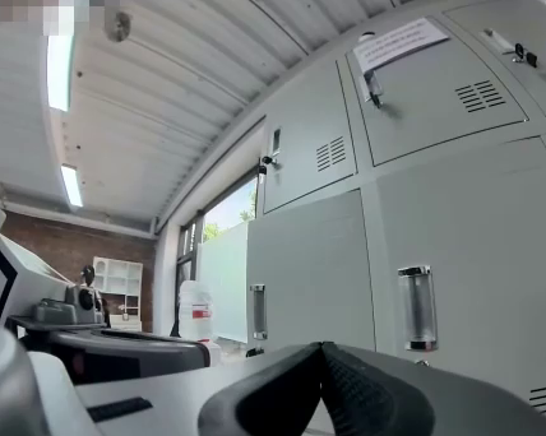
depth of the spot at x=228, y=188
Use millimetres. 2542 millimetres.
Which of these two is further from the camera: the spot at x=273, y=298, the spot at x=462, y=353? The spot at x=273, y=298.
How far into the scene is the spot at x=161, y=143, counting from the camera? Use millimetres. 2252 millimetres.
At what distance from the camera does the spot at x=208, y=189 appear? Use millimetres. 2598 millimetres.
Where along the depth axis is the spot at x=248, y=268, counting from the camera? Use millimetres. 412 millimetres.
What's the camera's distance to the spot at x=304, y=357? Use millimetres. 80 millimetres.
Find the distance between the spot at x=248, y=268 and the spot at x=208, y=189. Use millimetres. 2375 millimetres.
